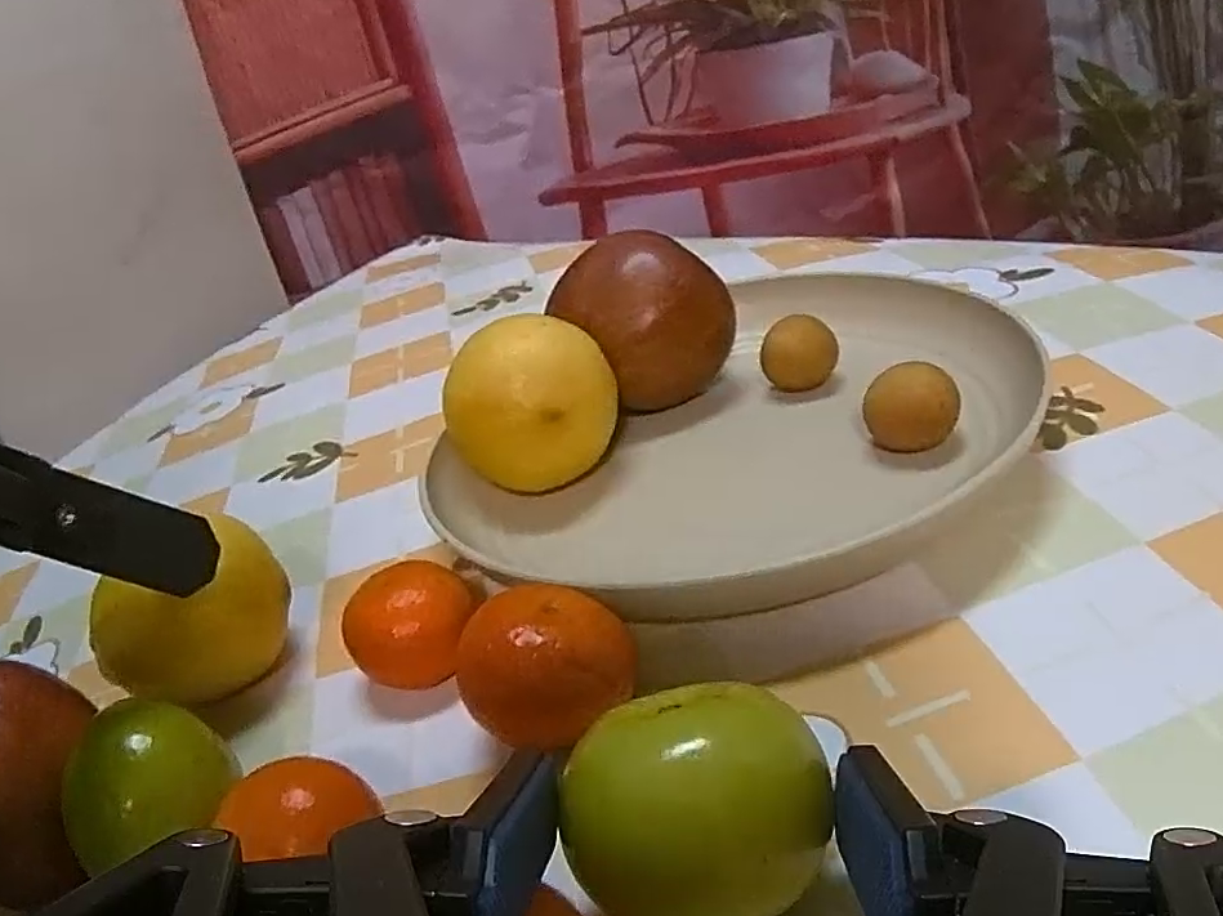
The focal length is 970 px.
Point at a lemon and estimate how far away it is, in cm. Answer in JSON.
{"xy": [530, 400], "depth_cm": 28.1}
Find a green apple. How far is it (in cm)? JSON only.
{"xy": [693, 794], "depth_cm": 12.9}
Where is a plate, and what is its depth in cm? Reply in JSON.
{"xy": [730, 504], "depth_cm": 28.1}
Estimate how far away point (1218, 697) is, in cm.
18.3
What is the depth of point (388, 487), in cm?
35.1
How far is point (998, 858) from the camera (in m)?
0.09
